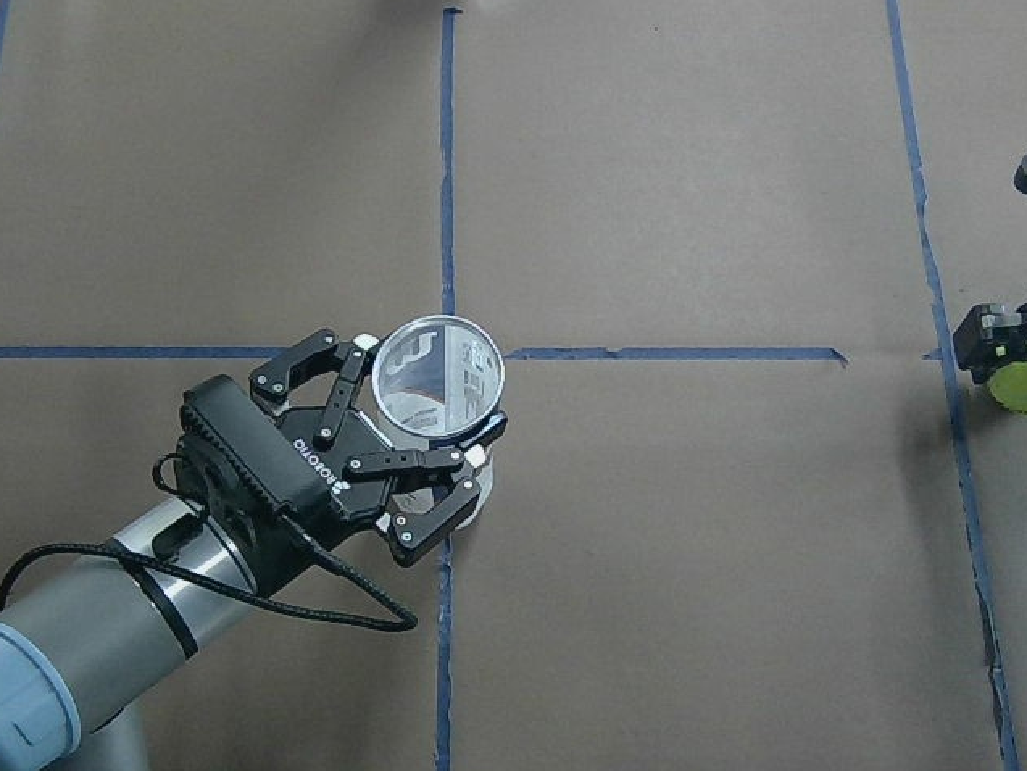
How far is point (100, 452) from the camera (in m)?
0.865
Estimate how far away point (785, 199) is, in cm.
94.7
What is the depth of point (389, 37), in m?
1.005
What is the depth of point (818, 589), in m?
0.830
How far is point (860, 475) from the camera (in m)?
0.863
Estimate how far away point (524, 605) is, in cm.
82.2
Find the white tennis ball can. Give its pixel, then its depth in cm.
(437, 376), 74.7 cm
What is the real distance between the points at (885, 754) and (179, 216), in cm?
69.0
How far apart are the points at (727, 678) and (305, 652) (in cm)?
30.4
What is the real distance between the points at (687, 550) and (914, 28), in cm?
55.1
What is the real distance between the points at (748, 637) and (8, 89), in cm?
77.1
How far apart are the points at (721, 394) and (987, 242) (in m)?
0.268
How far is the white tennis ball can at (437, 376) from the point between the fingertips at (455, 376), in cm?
7.1
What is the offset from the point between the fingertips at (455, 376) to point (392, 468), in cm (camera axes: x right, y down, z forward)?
-3.4, 5.6, -5.2
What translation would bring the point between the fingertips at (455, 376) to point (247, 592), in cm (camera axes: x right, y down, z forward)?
-10.7, 12.1, -9.2
